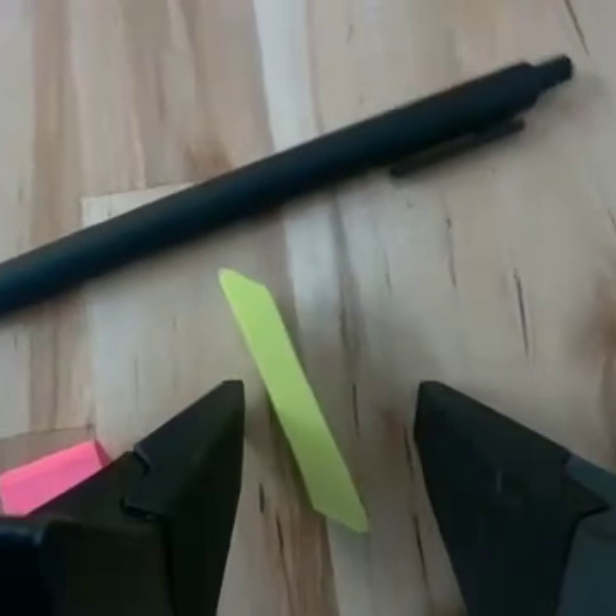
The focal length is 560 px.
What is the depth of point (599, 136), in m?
0.114
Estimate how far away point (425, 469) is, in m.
0.098
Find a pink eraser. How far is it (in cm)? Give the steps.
Pixel: (36, 481)
Opposite edges: (0, 498), (109, 456)
Size in the image = √((109 - 0)² + (498 - 456)²) = 117 px
True size ≈ 2.3 cm
Depth = focal length · true size / size in the image = 560 · 2.3 / 117 = 11.0 cm
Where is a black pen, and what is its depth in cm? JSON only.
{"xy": [466, 117], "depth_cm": 11.1}
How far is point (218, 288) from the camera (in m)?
0.116
